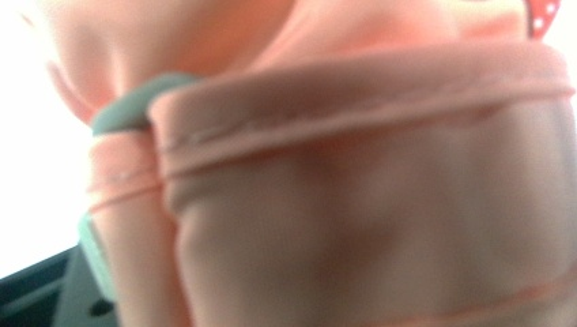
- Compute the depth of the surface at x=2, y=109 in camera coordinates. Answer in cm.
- 11.5 centimetres.
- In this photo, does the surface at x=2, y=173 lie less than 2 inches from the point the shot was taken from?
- No.
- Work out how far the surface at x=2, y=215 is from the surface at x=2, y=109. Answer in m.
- 0.042 metres.
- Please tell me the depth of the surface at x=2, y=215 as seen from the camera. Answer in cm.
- 10.7 centimetres.
